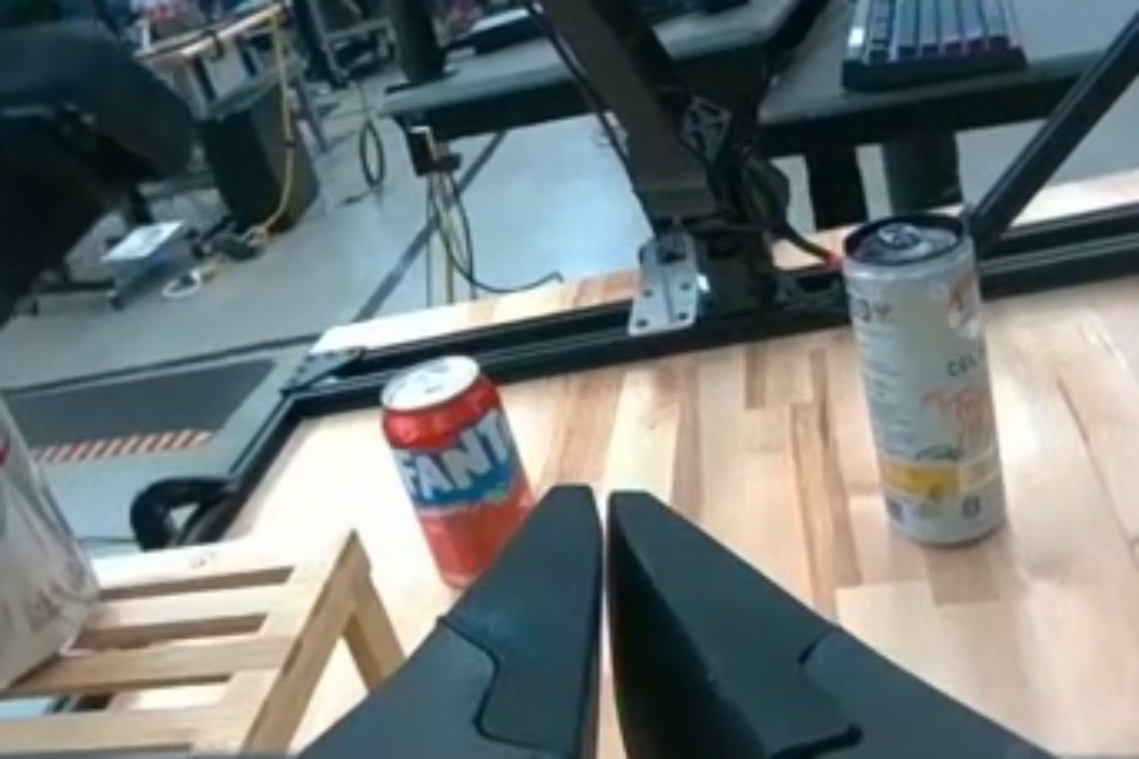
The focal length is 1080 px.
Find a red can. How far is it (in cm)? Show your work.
Pixel: (444, 421)
Edge pixels: (409, 488), (514, 447)
Size in pixels = sqrt((514 - 409)**2 + (488 - 447)**2) = 113 px
True size ~ 6.0 cm
Distance from the camera = focal length * true size / size in pixels = 1080 * 6.0 / 113 = 57.3 cm
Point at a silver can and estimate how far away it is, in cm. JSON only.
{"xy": [910, 254], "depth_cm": 47.5}
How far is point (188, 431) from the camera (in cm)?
302.0
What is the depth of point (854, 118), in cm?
100.6
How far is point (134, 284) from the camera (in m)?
4.460
